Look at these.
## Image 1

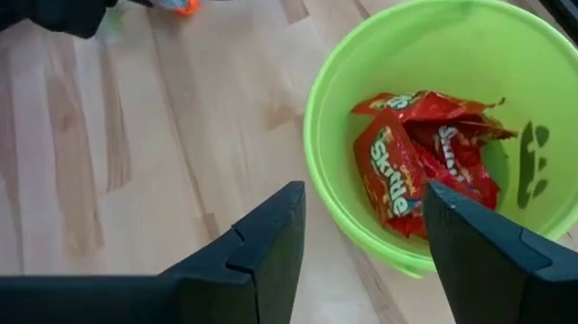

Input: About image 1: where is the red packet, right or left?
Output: right
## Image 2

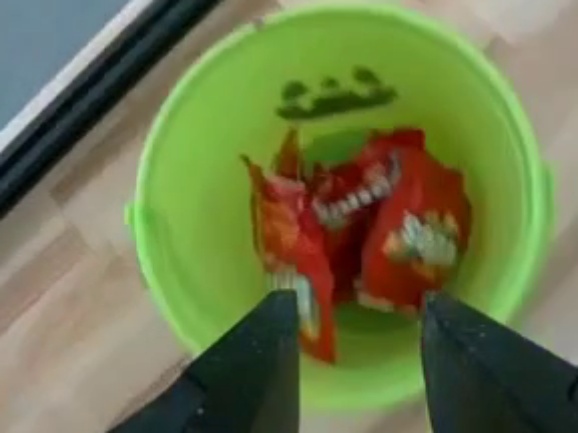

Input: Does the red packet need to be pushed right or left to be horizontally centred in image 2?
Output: left
